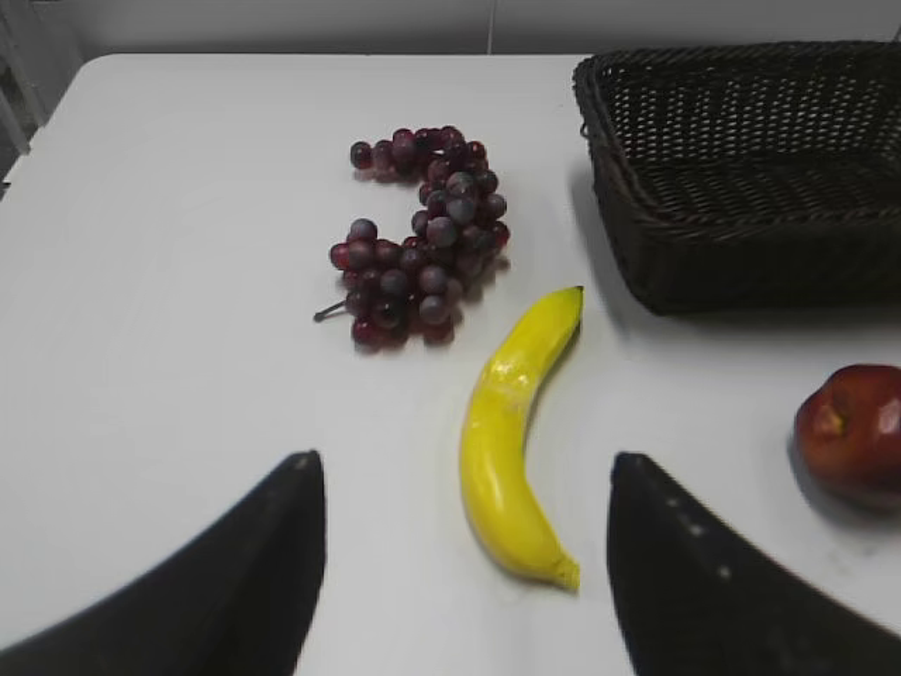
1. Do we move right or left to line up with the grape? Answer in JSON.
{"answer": "left"}
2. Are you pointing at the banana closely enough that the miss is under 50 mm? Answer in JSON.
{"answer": false}
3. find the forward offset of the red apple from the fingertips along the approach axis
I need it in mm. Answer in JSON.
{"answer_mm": 208}
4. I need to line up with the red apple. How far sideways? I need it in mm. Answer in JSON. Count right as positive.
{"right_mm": 196}
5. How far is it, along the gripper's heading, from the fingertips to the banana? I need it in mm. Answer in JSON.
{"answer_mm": 228}
